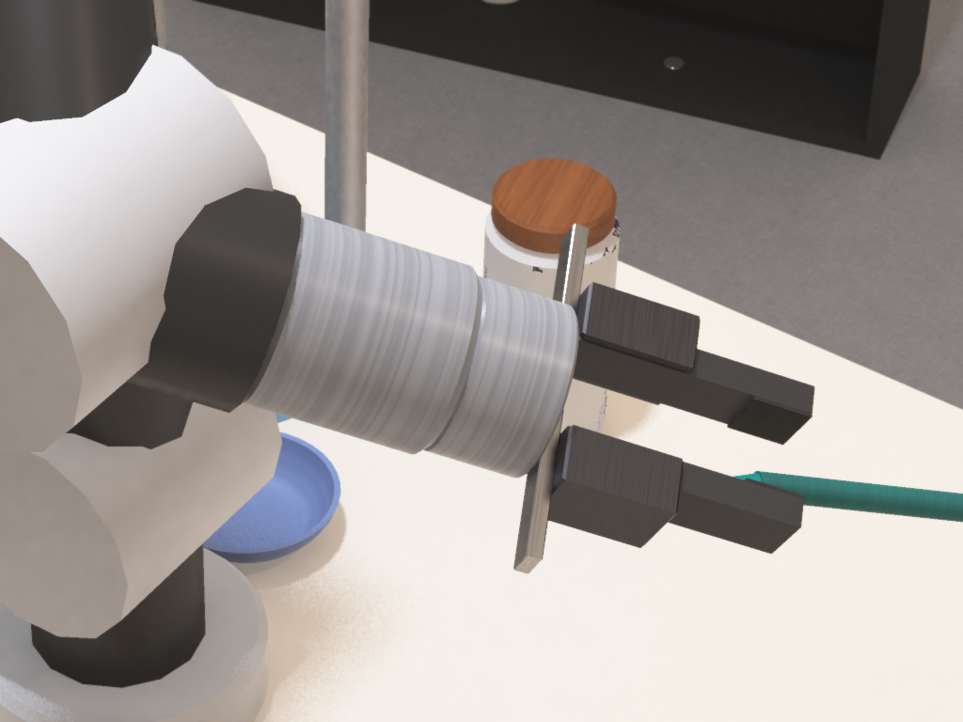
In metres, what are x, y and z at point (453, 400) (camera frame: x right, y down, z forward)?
(-0.009, 0.013, 1.095)

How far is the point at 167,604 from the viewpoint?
1385mm

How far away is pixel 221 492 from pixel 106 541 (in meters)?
0.07

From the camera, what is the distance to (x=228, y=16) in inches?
138.44

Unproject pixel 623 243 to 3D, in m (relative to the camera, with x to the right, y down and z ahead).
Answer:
(0.138, -0.115, 3.231)

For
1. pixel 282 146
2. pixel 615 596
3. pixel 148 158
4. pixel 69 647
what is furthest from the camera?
pixel 282 146

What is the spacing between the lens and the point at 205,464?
1347mm

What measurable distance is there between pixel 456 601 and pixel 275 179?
334mm

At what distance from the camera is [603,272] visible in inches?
59.95

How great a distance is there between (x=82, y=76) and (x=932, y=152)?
2.38m

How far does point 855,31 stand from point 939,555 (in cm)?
199.5

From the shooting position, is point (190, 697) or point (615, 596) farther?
point (615, 596)

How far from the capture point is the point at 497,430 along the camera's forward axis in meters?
1.10

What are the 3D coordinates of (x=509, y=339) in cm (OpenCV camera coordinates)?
(0.9, -0.7, 110.0)

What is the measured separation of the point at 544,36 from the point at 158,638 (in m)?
2.14

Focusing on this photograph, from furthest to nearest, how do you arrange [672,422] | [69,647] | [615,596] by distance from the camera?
[672,422] → [615,596] → [69,647]

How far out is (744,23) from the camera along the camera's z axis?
3.51m

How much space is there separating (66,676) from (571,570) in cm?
24.8

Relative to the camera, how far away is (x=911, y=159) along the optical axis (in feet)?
11.01

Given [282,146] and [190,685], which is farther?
[282,146]

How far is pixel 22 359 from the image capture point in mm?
1048

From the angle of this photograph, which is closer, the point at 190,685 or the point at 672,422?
the point at 190,685

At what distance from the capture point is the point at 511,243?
4.969 feet
